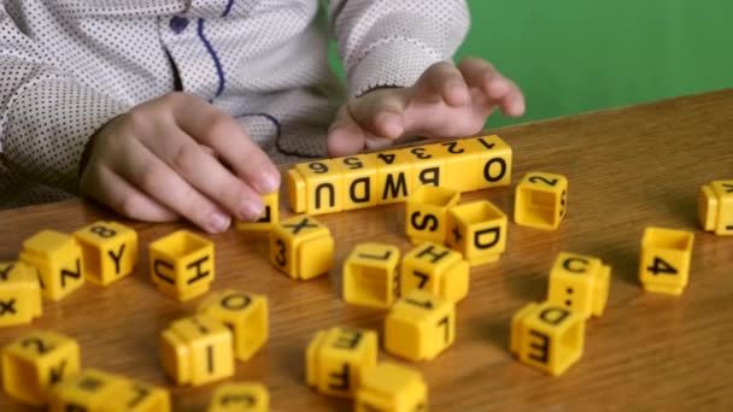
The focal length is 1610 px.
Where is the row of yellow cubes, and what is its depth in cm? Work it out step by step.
Location: (398, 174)
Opposite edges: (289, 190), (509, 157)
Apparent size = sqrt((509 - 289)^2 + (190 - 157)^2) = 222 px
Physical size ≈ 10.3 cm
Distance = focal length * physical size / apparent size = 1610 * 10.3 / 222 = 74.7 cm
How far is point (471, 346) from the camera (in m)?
0.637
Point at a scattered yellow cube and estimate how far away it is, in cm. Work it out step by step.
Location: (547, 336)
Opposite edges: (511, 324), (581, 347)
Apparent size = sqrt((581 - 511)^2 + (347 - 324)^2) = 74 px
Physical size ≈ 2.9 cm
Distance = focal length * physical size / apparent size = 1610 * 2.9 / 74 = 63.1 cm
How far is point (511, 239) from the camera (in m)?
0.713
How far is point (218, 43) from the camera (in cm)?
94.9
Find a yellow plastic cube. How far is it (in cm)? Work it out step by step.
Location: (420, 325)
Opposite edges: (385, 347), (453, 305)
Apparent size = sqrt((453 - 385)^2 + (347 - 305)^2) = 80 px
Physical size ≈ 3.1 cm
Distance = focal length * physical size / apparent size = 1610 * 3.1 / 80 = 62.4 cm
